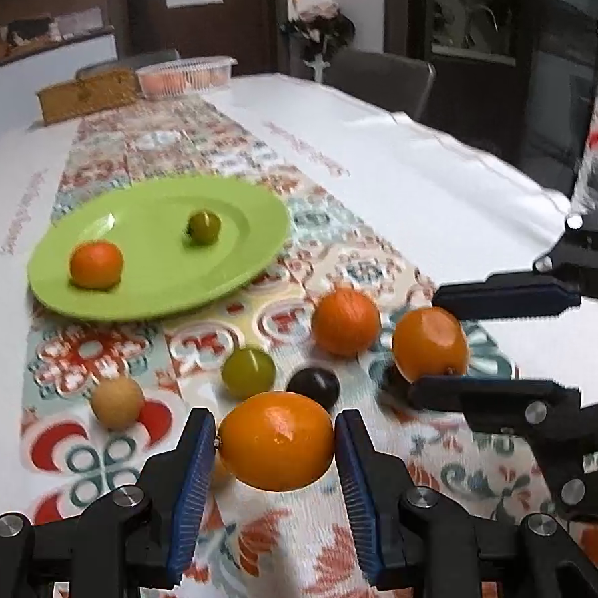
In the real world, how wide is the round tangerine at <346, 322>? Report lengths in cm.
3.9 cm
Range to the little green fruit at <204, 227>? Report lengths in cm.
31.3 cm
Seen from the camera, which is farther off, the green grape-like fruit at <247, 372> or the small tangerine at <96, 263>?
the small tangerine
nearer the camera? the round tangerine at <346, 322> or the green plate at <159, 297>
the round tangerine
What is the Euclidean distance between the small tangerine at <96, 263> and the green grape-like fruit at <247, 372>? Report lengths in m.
0.143 m
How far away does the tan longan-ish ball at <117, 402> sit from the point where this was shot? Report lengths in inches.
7.5 in
